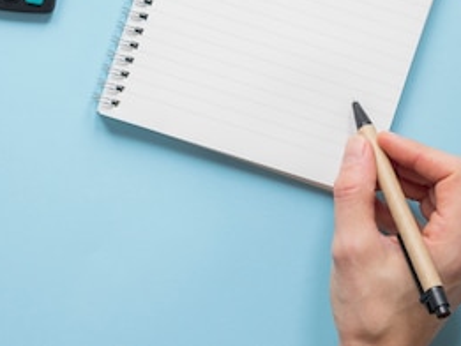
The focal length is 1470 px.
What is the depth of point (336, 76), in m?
0.84
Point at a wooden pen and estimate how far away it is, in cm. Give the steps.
Pixel: (405, 225)
Edges: (355, 101), (442, 316)
Apparent size = √((442 − 355)² + (316 − 101)²) = 232 px
True size ≈ 12.3 cm
Distance from the camera = focal length × true size ÷ apparent size = 1470 × 12.3 ÷ 232 = 77.9 cm
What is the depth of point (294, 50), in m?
0.84
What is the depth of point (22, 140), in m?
0.84
